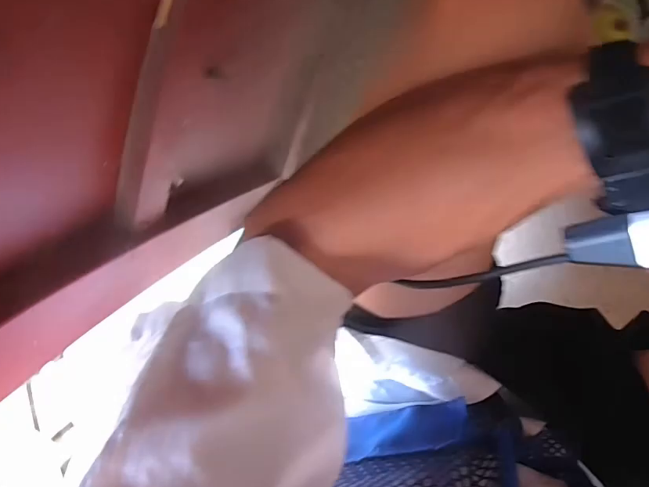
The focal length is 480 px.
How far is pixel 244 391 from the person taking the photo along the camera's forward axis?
0.582ft

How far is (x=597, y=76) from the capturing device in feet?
0.467

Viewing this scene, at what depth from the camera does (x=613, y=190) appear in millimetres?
162

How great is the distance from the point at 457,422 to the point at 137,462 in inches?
7.39

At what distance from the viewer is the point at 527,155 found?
0.170 metres

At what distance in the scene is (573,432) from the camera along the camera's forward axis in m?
0.503

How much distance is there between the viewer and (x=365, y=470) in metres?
0.246

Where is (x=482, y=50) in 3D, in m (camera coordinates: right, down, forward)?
(0.070, -0.092, 0.204)

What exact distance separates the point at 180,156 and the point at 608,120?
1.227 feet

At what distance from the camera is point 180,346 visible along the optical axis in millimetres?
200

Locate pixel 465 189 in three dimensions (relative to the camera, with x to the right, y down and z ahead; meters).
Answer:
(0.055, -0.022, 0.184)

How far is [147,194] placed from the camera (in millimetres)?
399

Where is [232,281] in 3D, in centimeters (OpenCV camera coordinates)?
(-4.1, 1.6, 21.3)

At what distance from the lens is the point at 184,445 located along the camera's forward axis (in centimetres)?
16.2
